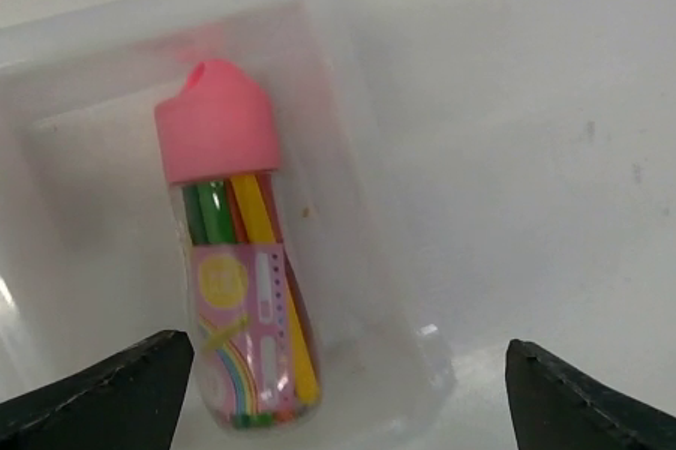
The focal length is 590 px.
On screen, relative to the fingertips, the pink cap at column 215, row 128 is higher.
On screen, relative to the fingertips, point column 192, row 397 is lower.
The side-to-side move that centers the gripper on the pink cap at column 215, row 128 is 4.5 cm to the left.
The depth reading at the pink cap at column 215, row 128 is 19.4 cm.
